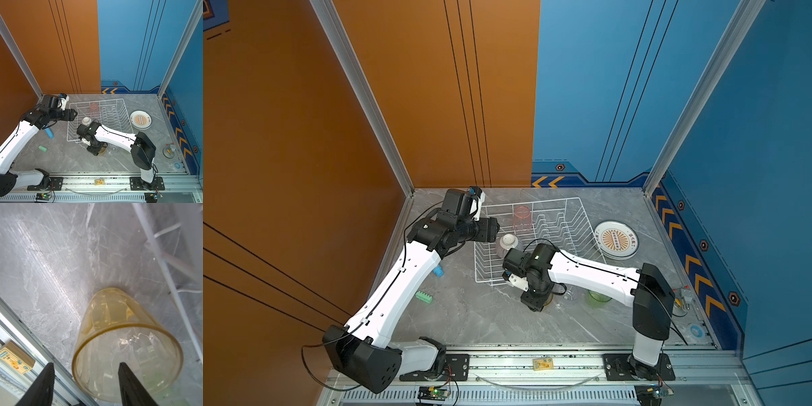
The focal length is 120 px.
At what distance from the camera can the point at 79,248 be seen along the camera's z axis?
13.6 cm

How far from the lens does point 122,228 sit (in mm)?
132

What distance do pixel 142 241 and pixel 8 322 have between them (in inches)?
8.59

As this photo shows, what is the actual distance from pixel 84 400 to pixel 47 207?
356mm

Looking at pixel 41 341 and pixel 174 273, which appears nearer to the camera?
pixel 174 273

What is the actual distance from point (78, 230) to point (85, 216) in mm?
14

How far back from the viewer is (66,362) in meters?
0.219

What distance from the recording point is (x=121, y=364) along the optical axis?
9.6 centimetres

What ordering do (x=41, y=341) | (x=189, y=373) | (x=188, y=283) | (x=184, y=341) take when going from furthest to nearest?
1. (x=189, y=373)
2. (x=184, y=341)
3. (x=41, y=341)
4. (x=188, y=283)

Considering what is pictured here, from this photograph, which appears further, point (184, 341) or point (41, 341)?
point (184, 341)

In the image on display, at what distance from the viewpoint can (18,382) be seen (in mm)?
235

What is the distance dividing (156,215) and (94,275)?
0.087 m

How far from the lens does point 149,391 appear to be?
0.300 ft

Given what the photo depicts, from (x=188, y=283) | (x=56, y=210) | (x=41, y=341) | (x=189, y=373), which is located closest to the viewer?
(x=56, y=210)

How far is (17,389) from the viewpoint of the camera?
0.241m

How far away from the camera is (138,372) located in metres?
0.113

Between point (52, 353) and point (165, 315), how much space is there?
7.64 inches

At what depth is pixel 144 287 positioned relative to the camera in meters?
0.165

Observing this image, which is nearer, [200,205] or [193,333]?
[200,205]

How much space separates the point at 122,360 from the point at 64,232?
0.477 ft

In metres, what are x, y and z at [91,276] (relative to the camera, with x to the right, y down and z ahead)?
(-0.014, -0.034, 0.152)

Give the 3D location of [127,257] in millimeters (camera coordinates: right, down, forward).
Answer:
(30, -53, 146)

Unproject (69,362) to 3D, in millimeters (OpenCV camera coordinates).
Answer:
(-60, 101, 220)
